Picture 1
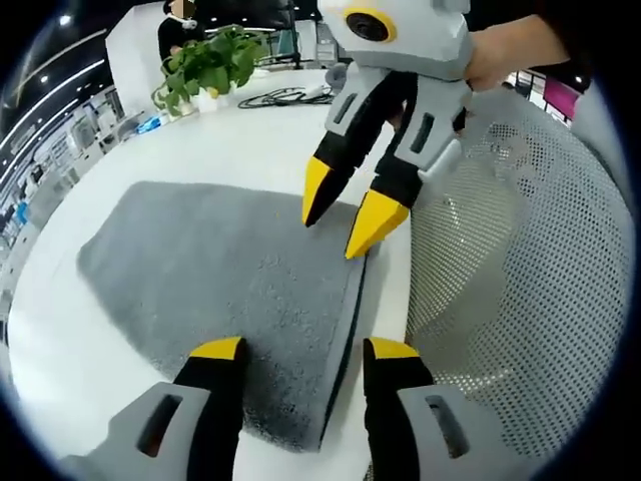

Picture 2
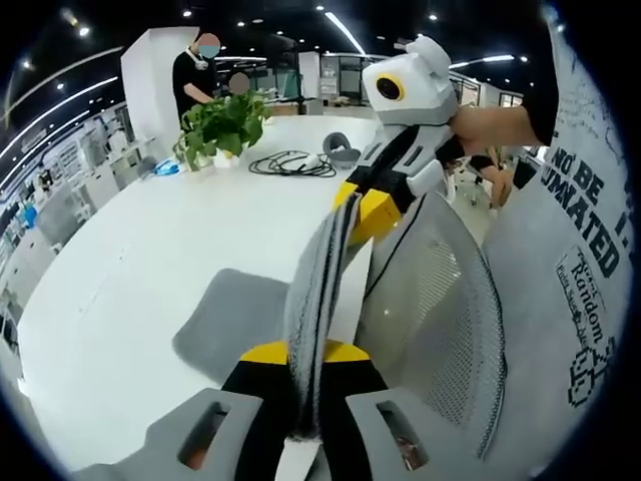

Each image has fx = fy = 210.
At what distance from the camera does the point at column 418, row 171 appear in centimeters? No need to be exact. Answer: About 14cm.
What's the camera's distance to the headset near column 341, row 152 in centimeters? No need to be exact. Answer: About 65cm.
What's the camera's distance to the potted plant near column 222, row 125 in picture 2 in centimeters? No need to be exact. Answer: About 59cm.
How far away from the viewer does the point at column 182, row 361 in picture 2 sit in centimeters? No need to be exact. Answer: About 25cm.
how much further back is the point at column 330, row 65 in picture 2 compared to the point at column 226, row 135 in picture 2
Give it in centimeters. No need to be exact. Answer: About 366cm.
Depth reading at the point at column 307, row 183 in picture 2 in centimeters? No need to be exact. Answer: About 62cm.
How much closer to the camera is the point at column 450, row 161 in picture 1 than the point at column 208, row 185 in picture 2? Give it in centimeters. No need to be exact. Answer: 56cm.
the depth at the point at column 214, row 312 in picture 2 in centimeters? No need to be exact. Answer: About 30cm.
